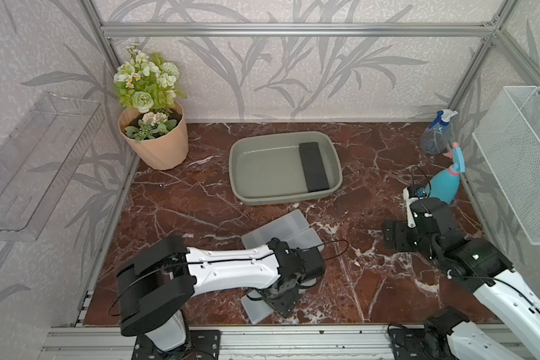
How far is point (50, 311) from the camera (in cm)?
78.0
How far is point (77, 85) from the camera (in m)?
0.891
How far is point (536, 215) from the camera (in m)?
0.825
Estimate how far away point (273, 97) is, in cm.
119.1
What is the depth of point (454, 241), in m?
0.571
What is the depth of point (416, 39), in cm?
102.1
